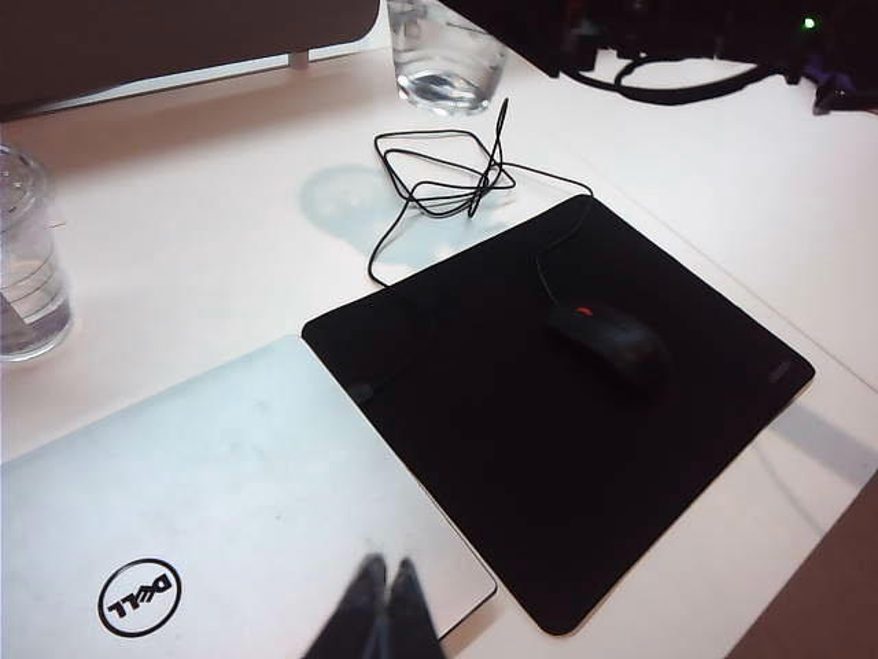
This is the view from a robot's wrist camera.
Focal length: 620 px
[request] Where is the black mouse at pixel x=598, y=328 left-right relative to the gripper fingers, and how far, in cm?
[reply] I'd say 12.8cm to the right.
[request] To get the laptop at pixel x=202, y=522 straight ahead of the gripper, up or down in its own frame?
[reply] Shift down.
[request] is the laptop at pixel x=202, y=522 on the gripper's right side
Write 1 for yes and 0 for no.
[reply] 0
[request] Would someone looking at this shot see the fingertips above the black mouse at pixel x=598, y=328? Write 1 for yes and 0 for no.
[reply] 0.
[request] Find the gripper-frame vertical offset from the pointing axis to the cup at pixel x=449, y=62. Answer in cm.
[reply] The gripper should go 3.9cm up.
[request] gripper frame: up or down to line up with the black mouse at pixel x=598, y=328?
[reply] It's down.
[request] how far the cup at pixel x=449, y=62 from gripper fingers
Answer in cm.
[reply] Close to 33.8cm.
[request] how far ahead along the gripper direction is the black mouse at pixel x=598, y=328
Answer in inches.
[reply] Looks like 15.2in.
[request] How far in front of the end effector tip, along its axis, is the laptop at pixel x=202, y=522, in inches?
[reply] About 7.9in, forward only.
